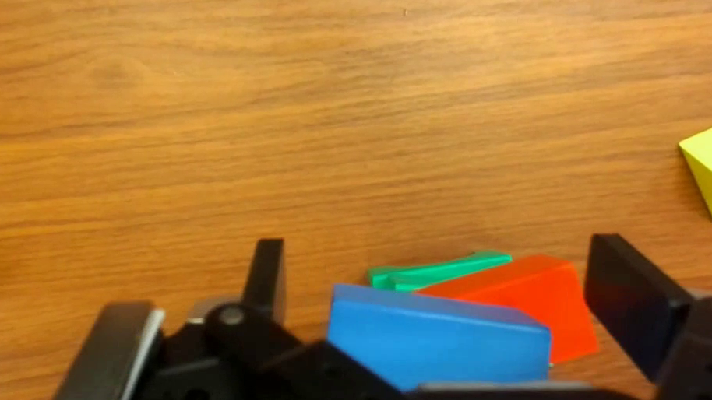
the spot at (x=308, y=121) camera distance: 27.0 centimetres
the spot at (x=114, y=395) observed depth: 8.7 centimetres
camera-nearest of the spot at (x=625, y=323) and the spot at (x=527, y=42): the spot at (x=625, y=323)
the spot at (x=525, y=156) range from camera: 27.1 centimetres
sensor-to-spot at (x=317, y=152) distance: 26.9 centimetres
